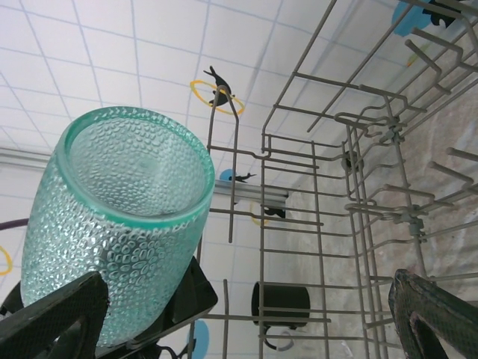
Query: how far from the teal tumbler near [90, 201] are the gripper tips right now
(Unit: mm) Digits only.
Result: 56
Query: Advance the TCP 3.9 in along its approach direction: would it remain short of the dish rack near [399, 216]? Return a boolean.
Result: true
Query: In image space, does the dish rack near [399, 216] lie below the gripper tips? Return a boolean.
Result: false
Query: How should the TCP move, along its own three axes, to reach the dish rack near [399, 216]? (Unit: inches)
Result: 6.4 right, 3.8 down, 7.6 forward
